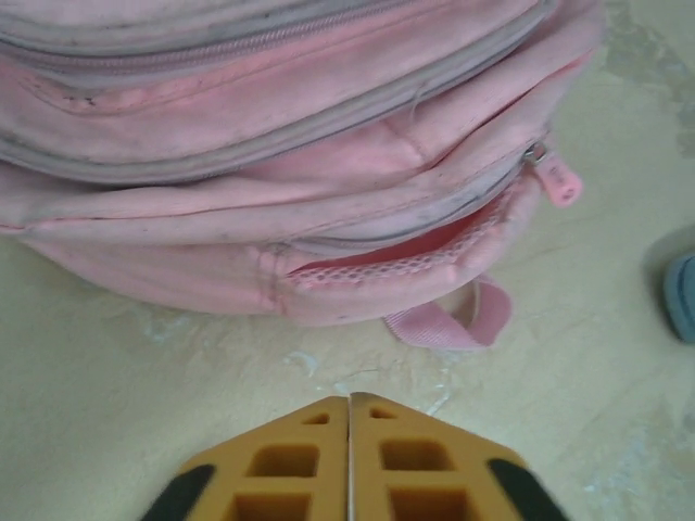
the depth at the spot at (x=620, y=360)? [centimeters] 25 cm
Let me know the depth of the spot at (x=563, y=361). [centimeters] 23 cm
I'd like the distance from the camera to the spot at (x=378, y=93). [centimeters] 12 cm
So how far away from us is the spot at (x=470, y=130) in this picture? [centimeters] 13 cm
